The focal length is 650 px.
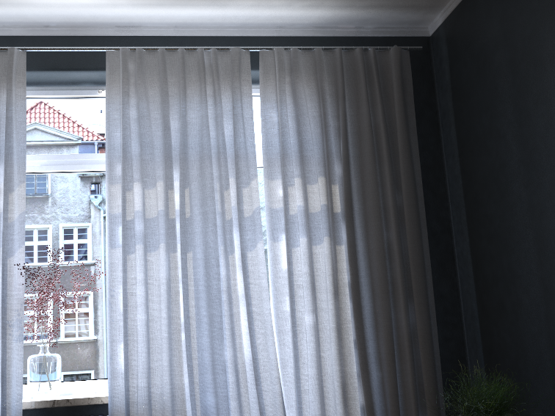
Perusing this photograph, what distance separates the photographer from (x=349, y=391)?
3.53 meters

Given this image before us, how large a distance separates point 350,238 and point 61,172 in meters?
1.79

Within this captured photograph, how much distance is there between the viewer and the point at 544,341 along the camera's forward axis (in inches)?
123

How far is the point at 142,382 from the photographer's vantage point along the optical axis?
341 centimetres

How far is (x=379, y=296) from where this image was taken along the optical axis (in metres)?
3.67

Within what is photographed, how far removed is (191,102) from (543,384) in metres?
2.35

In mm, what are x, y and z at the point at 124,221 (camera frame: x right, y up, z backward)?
(-830, -72, -3498)

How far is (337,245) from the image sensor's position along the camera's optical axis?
3.67m

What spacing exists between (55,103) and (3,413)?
185cm

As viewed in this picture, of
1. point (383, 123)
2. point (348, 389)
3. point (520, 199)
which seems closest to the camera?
point (520, 199)

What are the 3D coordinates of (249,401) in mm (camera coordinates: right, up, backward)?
(-147, -1027, -3455)

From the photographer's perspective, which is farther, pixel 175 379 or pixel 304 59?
pixel 304 59

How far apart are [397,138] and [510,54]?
821mm

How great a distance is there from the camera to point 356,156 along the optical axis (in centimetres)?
385

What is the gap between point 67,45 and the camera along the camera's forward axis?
12.7 ft

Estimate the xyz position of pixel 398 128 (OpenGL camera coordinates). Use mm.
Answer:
(715, 472, -3873)

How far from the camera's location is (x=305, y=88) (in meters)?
3.86

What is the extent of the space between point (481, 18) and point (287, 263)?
5.61 feet

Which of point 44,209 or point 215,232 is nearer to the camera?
point 215,232

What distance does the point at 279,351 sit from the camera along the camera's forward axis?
3544 mm

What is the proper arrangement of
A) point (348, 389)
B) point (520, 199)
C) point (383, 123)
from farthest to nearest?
point (383, 123) → point (348, 389) → point (520, 199)

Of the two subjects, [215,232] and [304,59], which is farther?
[304,59]

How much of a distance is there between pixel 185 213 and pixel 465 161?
5.42 feet
